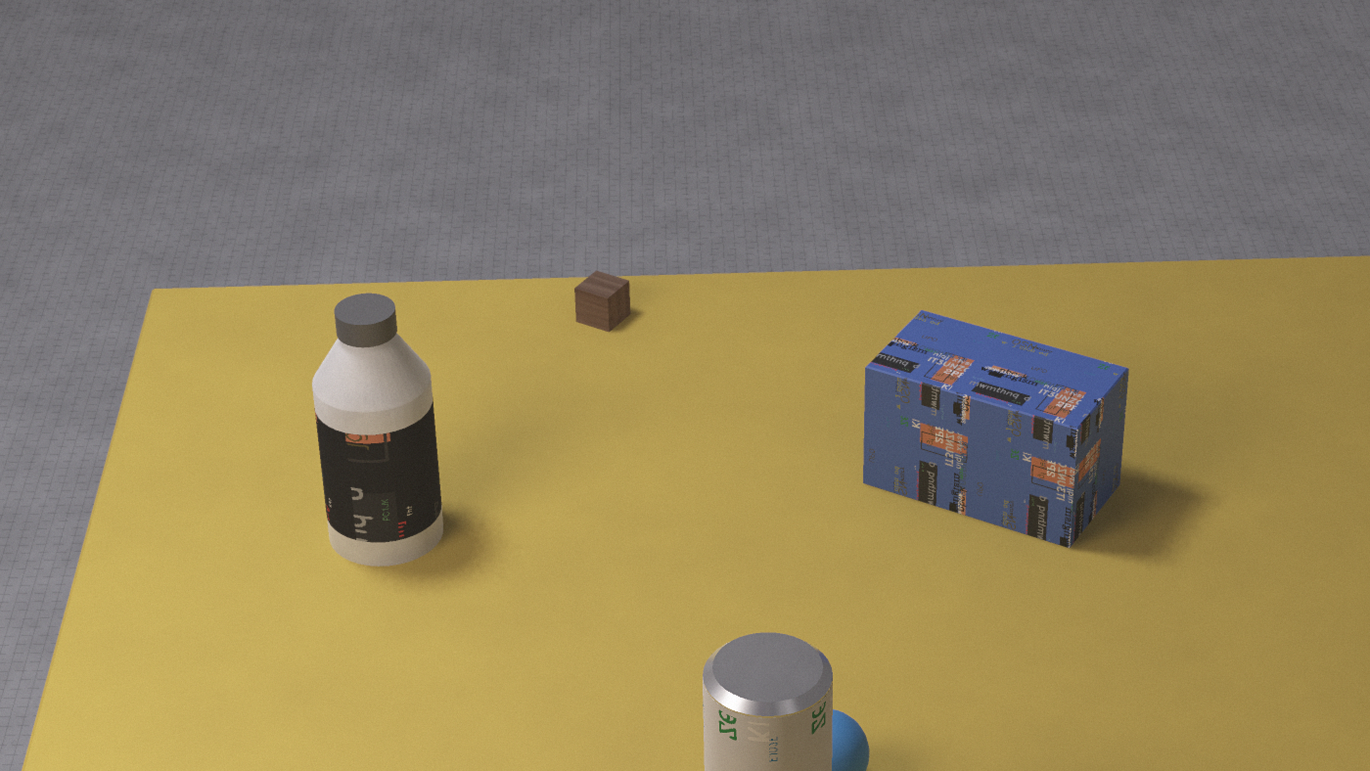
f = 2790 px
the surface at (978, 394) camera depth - 5 feet
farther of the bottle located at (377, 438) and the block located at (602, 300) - The block
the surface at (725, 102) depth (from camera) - 11 feet
